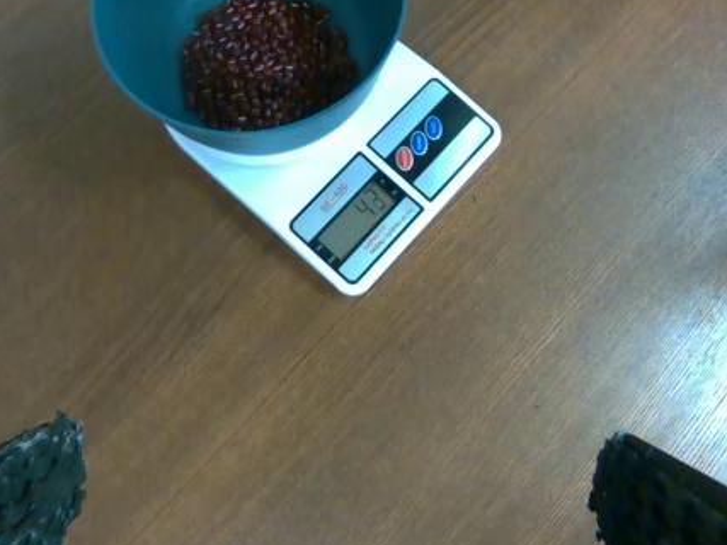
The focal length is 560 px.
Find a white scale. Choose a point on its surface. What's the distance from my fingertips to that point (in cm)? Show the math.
Where the fingertips would meet: pixel (342, 459), depth ≈ 9.5 cm
White scale: pixel (349, 193), depth ≈ 35.0 cm
Ahead = object depth - fingertip depth = 35.0 - 9.5 = 25.5 cm
Right of the fingertips ≈ 0.2 cm
Down from the fingertips ≈ -7.8 cm
Straight-line distance = √(ahead² + right² + down²) = √(25.5² + 0.2² + (-7.8)²) = 26.7 cm
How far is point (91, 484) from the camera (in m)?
0.33
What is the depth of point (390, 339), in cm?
34.7
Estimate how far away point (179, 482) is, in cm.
32.8
